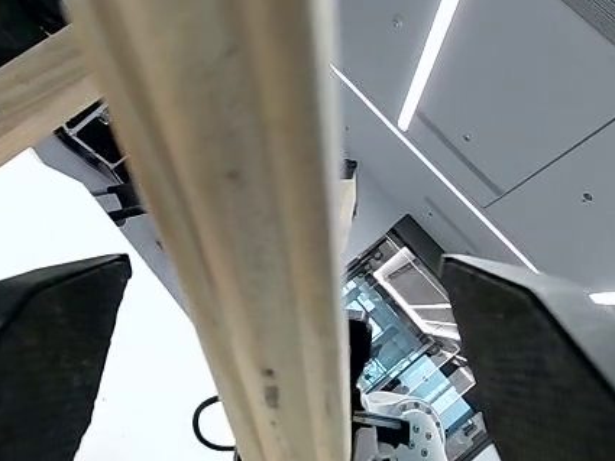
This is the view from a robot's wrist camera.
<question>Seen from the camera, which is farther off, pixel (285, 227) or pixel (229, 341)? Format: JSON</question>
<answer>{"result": "pixel (229, 341)"}</answer>
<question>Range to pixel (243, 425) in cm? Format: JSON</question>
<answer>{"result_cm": 11.9}</answer>
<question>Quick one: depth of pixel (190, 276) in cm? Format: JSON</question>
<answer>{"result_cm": 7.6}</answer>
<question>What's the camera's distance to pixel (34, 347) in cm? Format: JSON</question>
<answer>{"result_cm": 6.1}</answer>
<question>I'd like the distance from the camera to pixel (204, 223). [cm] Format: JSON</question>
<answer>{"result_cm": 6.5}</answer>
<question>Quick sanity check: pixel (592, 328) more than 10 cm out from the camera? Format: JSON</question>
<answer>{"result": false}</answer>
